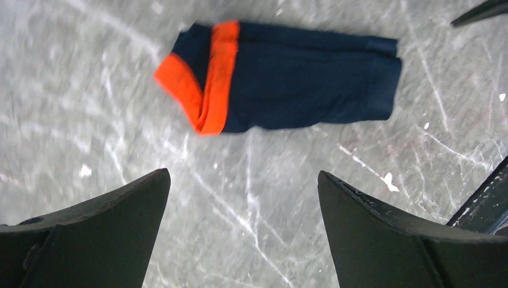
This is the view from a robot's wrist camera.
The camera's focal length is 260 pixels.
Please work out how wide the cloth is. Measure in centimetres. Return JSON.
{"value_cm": 10.1}
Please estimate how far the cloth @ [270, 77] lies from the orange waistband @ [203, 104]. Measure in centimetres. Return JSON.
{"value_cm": 7.0}
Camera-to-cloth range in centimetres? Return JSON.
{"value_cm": 25.1}
